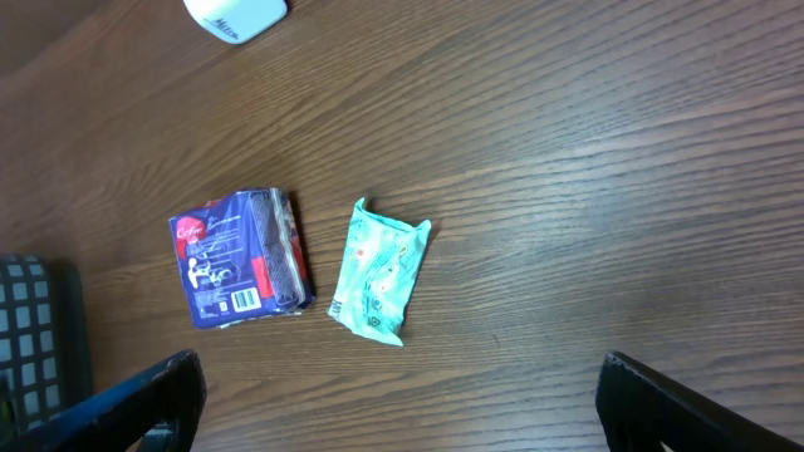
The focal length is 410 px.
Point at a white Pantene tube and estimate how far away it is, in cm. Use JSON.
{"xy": [235, 19], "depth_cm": 41.9}
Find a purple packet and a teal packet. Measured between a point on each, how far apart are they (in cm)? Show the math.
Purple packet: pixel (235, 234), depth ≈ 38.0 cm
Teal packet: pixel (386, 244), depth ≈ 34.7 cm
Offset across the image ≈ 14.2 cm
Depth offset = 38.0 - 34.7 = 3.3 cm
Total distance = √(offset across the image² + depth offset²) = √(14.2² + 3.3²) = 14.6 cm
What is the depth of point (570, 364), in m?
0.309
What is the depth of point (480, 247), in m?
0.340
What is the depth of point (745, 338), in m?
0.263
